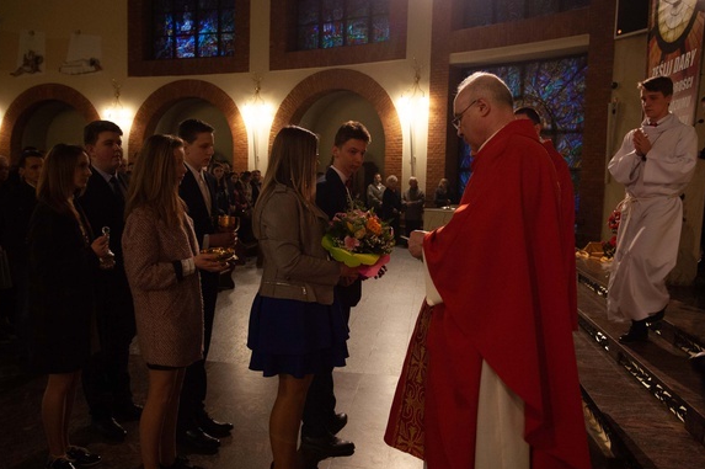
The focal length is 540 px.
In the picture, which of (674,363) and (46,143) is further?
(46,143)

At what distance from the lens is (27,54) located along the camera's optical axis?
1621cm

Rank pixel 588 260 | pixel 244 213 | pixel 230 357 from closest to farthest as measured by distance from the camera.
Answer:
pixel 230 357, pixel 588 260, pixel 244 213

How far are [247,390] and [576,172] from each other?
10.3 m

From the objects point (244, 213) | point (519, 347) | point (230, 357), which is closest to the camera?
point (519, 347)

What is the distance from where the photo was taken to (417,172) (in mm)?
13186

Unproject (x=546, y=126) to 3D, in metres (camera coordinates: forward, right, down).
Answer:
(12.40, 4.37, -2.44)

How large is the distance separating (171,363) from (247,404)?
1.35 meters

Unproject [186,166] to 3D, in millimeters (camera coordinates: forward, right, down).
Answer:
(3111, -959, -390)

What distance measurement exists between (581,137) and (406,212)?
4105mm

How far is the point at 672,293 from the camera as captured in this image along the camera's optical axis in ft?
18.5

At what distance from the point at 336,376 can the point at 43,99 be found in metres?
15.9

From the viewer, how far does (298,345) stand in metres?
2.37

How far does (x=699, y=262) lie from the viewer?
694cm

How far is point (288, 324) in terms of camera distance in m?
2.39

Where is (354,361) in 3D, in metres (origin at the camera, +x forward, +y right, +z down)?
(4.56, 0.02, 1.06)

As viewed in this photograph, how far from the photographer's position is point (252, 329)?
2.48 m

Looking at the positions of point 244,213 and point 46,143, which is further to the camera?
point 46,143

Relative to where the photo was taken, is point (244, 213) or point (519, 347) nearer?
point (519, 347)

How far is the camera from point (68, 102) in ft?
52.5

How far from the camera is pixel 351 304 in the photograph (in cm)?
325

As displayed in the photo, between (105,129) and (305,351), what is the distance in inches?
72.4

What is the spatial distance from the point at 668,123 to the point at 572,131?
27.3ft
